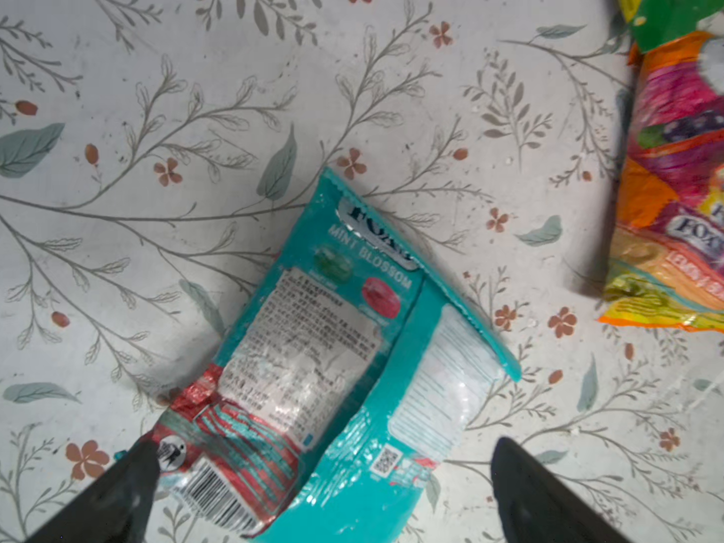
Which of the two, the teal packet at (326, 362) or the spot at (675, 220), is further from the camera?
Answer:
The spot at (675, 220) is the farther one.
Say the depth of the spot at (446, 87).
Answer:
Close to 17.6cm.
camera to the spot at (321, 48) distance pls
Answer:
Around 15.9cm.
